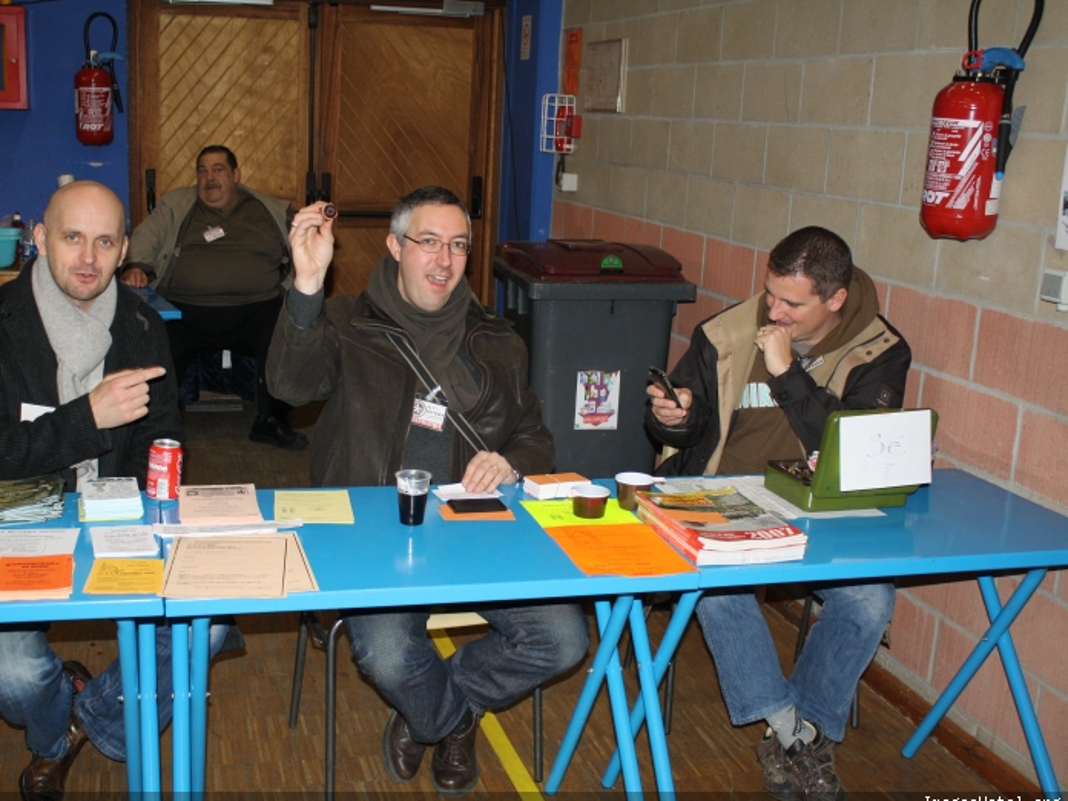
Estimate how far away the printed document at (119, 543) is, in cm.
199.4
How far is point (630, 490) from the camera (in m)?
2.322
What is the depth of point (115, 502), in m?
2.137
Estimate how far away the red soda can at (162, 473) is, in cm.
217.0
